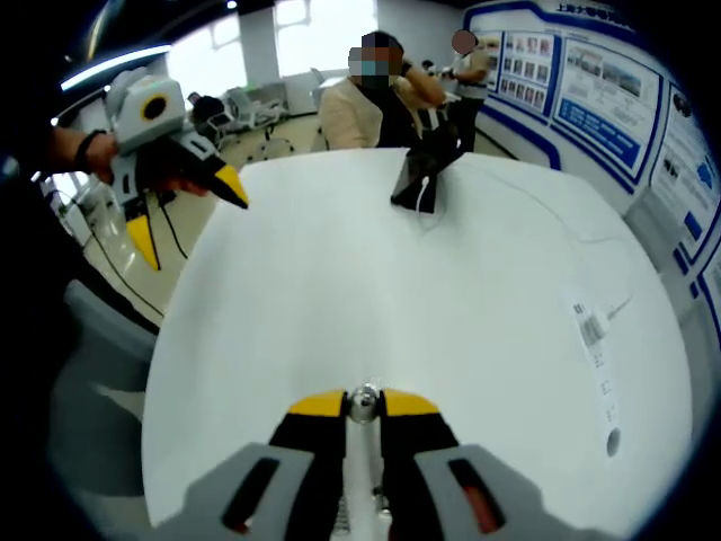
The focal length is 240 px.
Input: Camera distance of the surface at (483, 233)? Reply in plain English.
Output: That's 325 millimeters.
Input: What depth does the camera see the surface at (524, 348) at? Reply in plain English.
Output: That's 213 millimeters.
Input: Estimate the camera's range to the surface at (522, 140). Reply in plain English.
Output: It's about 2022 millimeters away.
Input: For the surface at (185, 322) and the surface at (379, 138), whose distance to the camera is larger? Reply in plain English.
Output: The surface at (379, 138) is more distant.
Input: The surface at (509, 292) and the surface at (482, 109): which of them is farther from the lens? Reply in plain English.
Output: I think the surface at (482, 109).
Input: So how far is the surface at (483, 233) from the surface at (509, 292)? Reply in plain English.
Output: It's about 109 millimeters.
